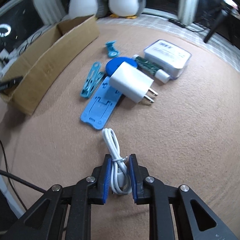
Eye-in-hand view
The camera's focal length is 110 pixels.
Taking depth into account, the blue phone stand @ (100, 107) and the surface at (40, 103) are 131 mm apart.
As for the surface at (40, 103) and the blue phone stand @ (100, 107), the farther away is the surface at (40, 103).
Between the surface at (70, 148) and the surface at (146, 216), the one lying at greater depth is the surface at (70, 148).
